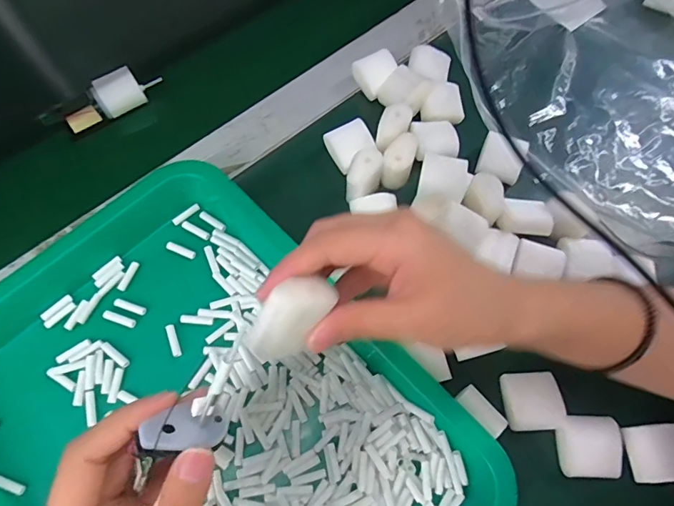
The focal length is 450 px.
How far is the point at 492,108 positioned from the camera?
0.397 m

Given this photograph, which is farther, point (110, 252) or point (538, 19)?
point (538, 19)

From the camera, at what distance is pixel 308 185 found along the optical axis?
386mm

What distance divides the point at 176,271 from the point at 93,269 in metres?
0.060

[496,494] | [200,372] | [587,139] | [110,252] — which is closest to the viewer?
[496,494]

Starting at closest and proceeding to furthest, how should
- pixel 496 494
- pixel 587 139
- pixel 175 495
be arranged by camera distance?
pixel 175 495 → pixel 496 494 → pixel 587 139

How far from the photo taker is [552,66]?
1.383ft

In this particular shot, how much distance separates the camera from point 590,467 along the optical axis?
289 mm

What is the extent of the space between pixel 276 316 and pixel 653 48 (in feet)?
1.557

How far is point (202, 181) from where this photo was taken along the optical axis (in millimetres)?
342

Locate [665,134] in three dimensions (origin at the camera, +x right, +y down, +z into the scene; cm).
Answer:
(28.8, -10.4, 39.2)

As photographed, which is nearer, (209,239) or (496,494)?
(496,494)

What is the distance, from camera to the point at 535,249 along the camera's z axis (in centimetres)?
33.4

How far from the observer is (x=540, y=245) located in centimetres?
33.6

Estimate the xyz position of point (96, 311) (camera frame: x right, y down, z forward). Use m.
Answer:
(-0.171, 0.042, 0.327)

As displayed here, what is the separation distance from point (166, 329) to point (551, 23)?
18.09 inches

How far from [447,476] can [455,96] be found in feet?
0.977

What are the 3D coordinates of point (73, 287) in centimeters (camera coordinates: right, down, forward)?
(-19.1, 2.5, 33.4)

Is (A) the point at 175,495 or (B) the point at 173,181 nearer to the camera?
(A) the point at 175,495

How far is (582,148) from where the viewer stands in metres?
0.386

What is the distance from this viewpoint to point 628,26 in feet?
1.463

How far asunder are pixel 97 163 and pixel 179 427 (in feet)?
0.991

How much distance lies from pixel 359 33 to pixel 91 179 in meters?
0.286
